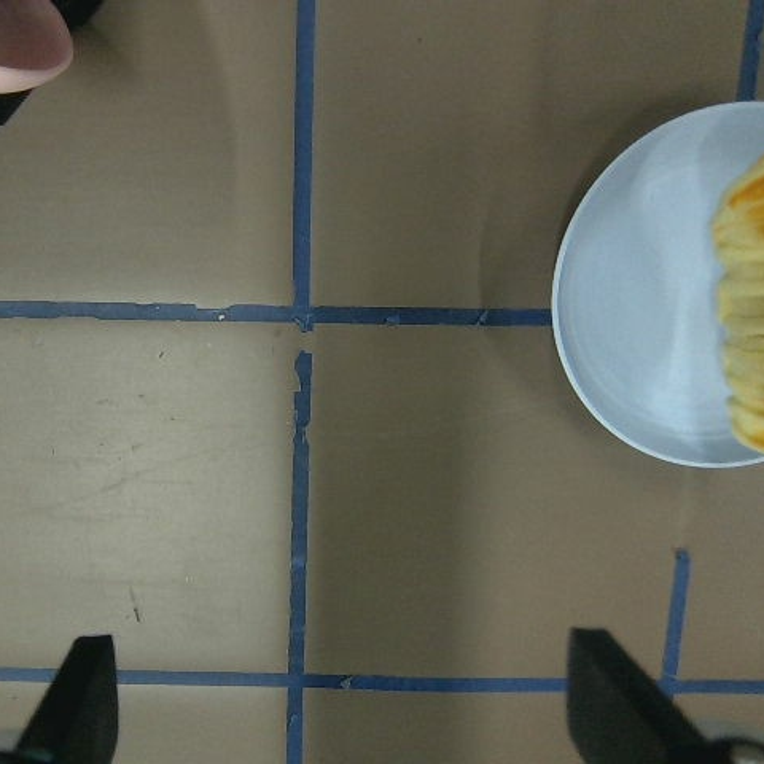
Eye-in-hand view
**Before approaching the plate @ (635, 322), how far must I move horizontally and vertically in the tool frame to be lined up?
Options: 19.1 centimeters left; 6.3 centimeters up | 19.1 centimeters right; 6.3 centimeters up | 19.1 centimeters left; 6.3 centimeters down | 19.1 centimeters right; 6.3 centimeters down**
19.1 centimeters right; 6.3 centimeters up

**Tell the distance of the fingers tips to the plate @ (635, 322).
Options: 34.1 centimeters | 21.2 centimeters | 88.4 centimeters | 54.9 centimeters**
34.1 centimeters

